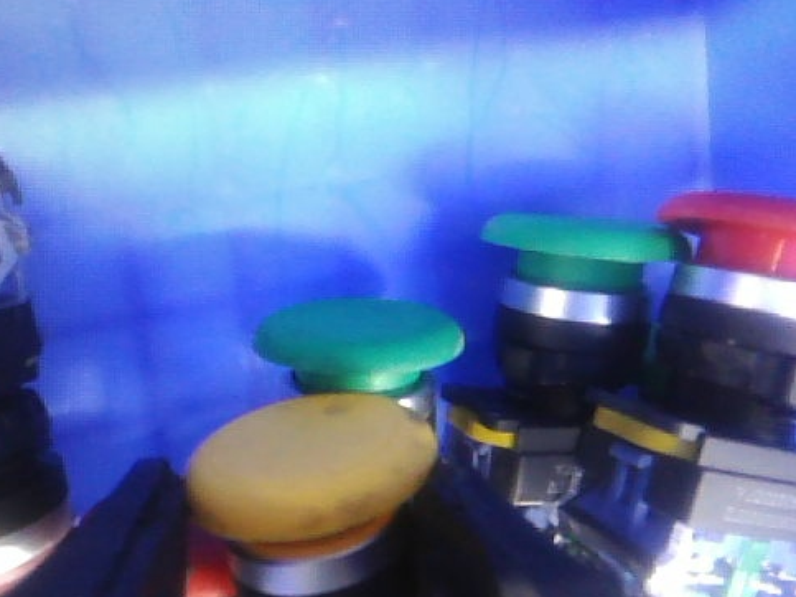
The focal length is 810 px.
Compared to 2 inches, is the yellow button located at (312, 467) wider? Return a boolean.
False

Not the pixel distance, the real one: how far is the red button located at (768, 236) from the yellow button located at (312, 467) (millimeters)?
84 millimeters.

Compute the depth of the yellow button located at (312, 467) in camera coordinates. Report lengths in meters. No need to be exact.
0.11 meters.

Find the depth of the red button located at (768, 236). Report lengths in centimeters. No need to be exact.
13 centimeters.

